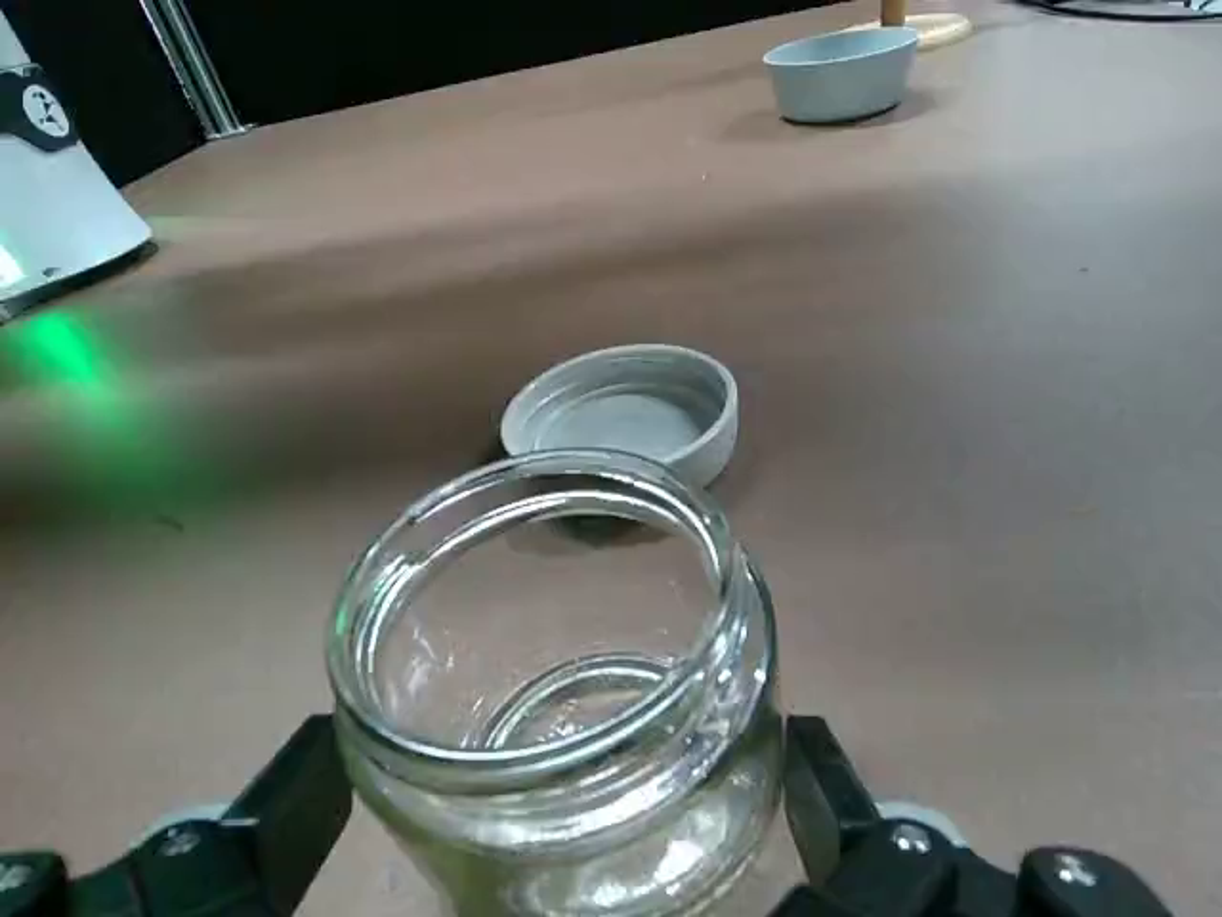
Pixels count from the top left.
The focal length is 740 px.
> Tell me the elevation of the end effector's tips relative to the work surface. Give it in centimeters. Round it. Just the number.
3
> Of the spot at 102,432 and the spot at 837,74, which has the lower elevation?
spot at 102,432
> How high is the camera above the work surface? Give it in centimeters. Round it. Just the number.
16
